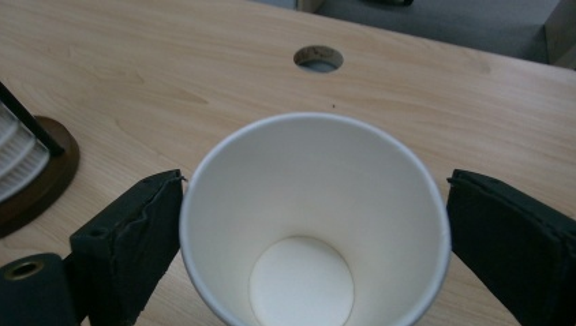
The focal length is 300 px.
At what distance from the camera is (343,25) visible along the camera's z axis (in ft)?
1.110

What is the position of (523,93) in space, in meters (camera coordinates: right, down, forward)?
(0.210, -0.062, 0.263)

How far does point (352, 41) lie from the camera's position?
31.6 cm

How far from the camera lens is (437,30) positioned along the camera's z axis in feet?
4.968

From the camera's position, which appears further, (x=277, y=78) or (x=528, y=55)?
(x=528, y=55)

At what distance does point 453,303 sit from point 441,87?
0.619ft

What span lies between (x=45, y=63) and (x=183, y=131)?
18.2 cm

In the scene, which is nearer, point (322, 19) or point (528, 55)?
point (322, 19)

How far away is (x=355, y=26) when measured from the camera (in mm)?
337

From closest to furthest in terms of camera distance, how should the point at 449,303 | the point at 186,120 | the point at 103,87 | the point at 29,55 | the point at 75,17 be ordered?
the point at 449,303 → the point at 186,120 → the point at 103,87 → the point at 29,55 → the point at 75,17

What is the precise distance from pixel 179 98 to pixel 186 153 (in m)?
0.065

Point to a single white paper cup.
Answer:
(313, 225)

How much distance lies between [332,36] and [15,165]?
0.293m

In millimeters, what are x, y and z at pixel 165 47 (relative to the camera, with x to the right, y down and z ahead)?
(-128, -121, 308)

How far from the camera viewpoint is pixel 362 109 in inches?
9.80

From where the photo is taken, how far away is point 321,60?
29.7cm

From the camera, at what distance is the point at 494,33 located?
150.5cm

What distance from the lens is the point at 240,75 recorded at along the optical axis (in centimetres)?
27.8
